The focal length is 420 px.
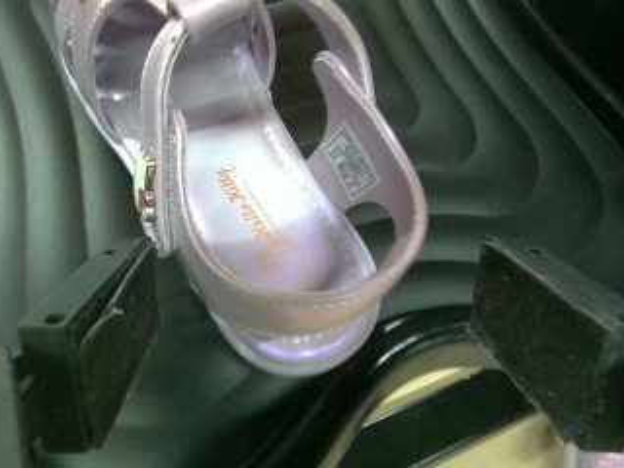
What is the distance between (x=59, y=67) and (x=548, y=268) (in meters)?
0.182

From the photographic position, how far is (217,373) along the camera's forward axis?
12.7cm

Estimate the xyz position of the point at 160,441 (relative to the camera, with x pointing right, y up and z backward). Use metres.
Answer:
(-0.043, -0.060, -0.117)

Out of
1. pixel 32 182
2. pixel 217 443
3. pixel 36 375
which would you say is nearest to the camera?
pixel 36 375

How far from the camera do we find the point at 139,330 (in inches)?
3.13

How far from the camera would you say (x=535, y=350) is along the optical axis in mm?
78

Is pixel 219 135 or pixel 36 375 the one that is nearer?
pixel 36 375

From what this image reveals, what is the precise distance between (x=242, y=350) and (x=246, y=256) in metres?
0.028

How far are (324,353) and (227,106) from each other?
9.0 centimetres

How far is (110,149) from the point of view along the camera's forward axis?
0.499 ft

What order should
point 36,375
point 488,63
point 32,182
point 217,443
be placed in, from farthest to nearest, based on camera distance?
point 488,63, point 32,182, point 217,443, point 36,375

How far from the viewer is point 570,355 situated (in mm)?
70

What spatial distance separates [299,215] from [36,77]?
121mm

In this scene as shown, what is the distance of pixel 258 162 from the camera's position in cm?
14.3

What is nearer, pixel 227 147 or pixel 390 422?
pixel 227 147

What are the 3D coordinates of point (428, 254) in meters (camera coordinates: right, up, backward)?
(0.041, -0.007, -0.155)

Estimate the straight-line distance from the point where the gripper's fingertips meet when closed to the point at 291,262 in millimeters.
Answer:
19

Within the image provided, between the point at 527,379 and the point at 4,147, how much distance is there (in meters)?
0.172

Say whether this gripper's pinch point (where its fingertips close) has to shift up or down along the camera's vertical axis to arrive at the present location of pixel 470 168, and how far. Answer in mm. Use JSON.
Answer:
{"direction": "up", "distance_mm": 33}

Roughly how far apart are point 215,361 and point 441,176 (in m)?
0.111

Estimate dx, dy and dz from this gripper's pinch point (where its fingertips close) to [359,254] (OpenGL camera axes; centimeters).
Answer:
(1.5, 0.0, -2.3)

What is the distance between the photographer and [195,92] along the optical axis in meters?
0.144

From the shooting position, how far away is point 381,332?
135 mm

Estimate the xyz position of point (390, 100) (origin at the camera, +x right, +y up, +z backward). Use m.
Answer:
(0.033, 0.057, -0.184)

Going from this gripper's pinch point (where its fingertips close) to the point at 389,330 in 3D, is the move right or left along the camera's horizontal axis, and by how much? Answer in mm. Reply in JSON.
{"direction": "right", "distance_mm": 24}

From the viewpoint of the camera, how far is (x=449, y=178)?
0.566 feet
